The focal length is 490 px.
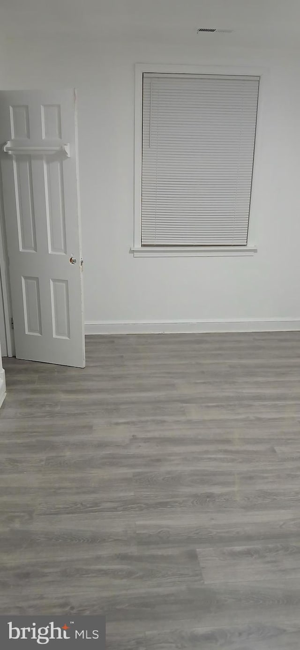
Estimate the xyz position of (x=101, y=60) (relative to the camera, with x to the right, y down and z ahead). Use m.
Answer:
(-0.41, -2.24, 4.19)

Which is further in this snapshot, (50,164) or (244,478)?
(50,164)

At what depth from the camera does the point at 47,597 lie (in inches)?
77.5

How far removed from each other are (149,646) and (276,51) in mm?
4495

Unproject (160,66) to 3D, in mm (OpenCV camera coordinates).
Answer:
(86, -2208, 4215)

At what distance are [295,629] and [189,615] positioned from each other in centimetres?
40

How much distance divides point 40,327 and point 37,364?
1.04ft

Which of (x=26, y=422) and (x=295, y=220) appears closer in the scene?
(x=26, y=422)

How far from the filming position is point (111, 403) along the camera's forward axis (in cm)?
354

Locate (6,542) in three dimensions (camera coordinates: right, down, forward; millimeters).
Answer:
(-653, 991, 2252)

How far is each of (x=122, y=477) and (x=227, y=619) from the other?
99cm

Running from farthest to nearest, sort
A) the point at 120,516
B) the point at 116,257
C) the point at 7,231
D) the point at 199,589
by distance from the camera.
1. the point at 116,257
2. the point at 7,231
3. the point at 120,516
4. the point at 199,589

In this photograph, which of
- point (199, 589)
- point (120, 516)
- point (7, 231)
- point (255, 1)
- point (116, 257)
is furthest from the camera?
point (116, 257)

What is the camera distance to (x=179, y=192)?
181 inches

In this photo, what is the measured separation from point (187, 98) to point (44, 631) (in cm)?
408

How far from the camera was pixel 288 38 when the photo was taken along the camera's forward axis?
13.3ft

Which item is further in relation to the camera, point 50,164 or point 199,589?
point 50,164

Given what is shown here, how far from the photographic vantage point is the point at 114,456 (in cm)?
293

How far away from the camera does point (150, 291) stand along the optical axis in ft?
15.9

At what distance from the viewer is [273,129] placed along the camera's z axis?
4.53m

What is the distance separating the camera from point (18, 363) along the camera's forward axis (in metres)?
4.18

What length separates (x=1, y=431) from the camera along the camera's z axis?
3148 mm

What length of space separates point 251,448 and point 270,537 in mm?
763
